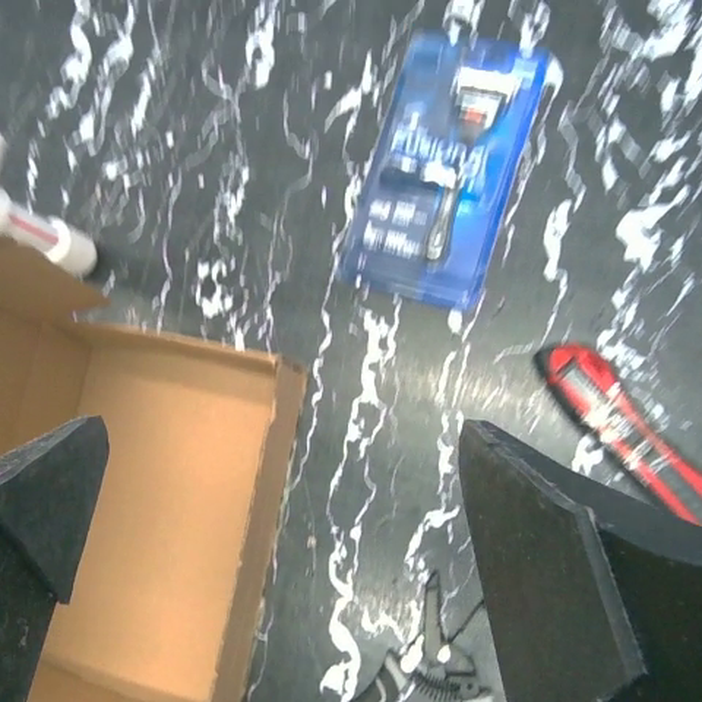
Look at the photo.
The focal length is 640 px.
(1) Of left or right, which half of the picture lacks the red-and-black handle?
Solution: Left.
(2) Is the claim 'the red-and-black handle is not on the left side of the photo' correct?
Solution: Yes.
